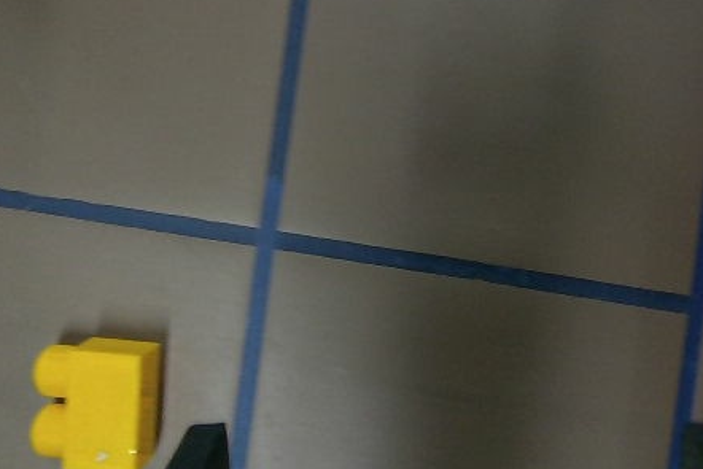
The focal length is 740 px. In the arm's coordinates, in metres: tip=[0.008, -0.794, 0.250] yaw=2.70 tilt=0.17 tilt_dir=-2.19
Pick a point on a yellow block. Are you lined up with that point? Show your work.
Yellow block: pixel (99, 428)
Going straight down, the gripper lands at: (415, 299)
Offset right in the image ~ -0.163 m
Offset up in the image ~ -0.058 m
Image right, in the arm's axes = (cos(yaw), sin(yaw)) = (cos(2.70), sin(2.70)) = (-0.904, 0.427)
Image up, in the arm's axes = (-sin(yaw), cos(yaw)) = (-0.427, -0.904)
Move = offset right * image right + offset up * image up = -0.163 * (-0.904, 0.427) + (-0.058) * (-0.427, -0.904) = (0.172, -0.017) m
Target = tip + move = (0.008, -0.794) + (0.172, -0.017) = (0.180, -0.811) m
Length of the move = sqrt(0.172**2 + (-0.017)**2) = 0.173 m
Lined up (within 0.02 m)? 0.173 >= 0.02, so no
